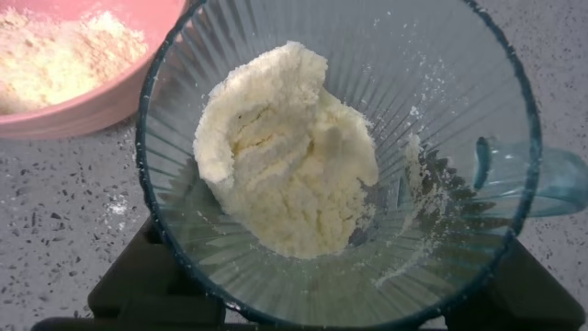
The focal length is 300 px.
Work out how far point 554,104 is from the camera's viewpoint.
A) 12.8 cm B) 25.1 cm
B
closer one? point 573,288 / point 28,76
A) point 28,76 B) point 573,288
A
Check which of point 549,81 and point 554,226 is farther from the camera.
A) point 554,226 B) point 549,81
B
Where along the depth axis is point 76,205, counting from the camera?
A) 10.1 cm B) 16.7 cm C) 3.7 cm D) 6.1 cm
B
